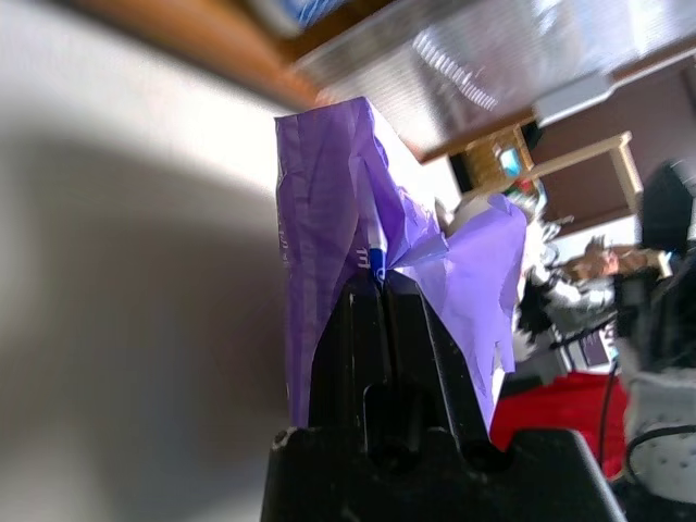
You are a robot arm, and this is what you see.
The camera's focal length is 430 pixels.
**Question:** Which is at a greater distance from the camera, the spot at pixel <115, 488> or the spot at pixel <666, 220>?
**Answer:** The spot at pixel <666, 220>.

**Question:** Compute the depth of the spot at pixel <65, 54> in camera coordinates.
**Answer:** ~123 millimeters.

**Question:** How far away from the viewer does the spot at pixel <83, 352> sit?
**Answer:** ~99 millimeters.

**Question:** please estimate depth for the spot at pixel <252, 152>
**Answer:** ~191 millimeters.

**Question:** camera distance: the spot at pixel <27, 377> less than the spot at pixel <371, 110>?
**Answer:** Yep.

